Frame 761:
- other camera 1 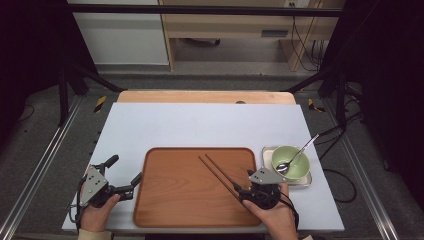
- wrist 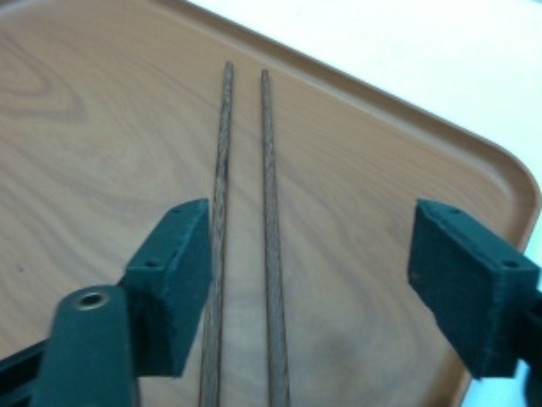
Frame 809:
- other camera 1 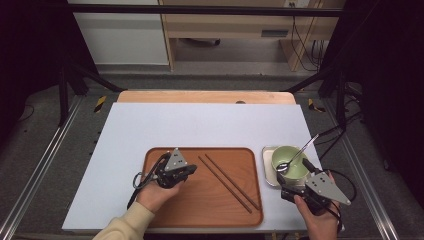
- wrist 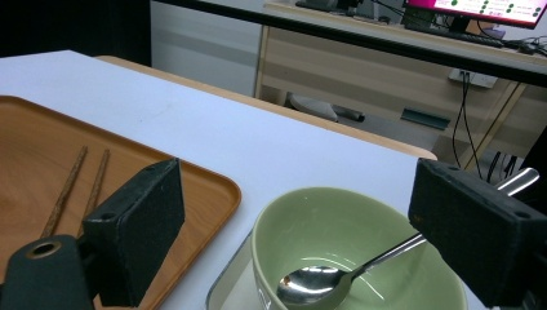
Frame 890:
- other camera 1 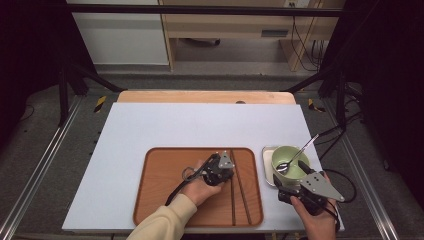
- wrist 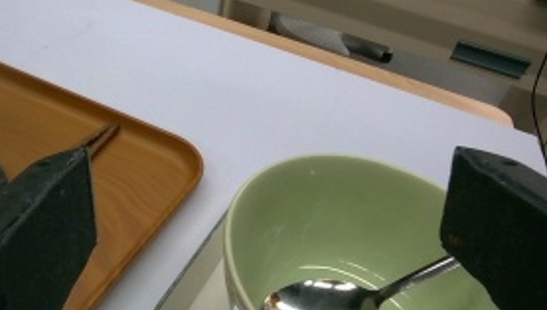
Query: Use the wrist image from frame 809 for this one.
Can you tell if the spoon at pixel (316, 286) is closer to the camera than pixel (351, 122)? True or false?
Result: true
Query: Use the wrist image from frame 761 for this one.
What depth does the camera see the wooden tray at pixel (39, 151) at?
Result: 19.9 centimetres
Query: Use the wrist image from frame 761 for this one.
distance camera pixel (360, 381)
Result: 13.5 centimetres
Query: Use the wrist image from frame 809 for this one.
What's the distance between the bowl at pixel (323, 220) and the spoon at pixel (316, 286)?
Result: 5.1 centimetres
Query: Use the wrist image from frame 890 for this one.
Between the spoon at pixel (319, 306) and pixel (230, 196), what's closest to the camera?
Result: the spoon at pixel (319, 306)
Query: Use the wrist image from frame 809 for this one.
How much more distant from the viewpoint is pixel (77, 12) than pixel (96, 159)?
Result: 94.3 centimetres
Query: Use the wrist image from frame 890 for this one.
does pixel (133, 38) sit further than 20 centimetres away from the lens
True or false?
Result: true
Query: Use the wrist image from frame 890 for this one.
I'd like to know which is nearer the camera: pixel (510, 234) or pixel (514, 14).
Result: pixel (510, 234)
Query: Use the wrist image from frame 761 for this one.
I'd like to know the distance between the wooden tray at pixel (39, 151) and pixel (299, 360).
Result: 16.7 centimetres
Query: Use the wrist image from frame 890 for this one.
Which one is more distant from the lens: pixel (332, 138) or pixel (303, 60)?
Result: pixel (303, 60)
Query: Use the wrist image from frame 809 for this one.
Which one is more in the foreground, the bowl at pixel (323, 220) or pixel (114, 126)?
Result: the bowl at pixel (323, 220)
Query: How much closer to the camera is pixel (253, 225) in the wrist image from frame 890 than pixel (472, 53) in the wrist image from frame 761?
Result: 9.8 centimetres
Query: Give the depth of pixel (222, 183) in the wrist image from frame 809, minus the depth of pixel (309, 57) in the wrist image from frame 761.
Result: 4.8 centimetres
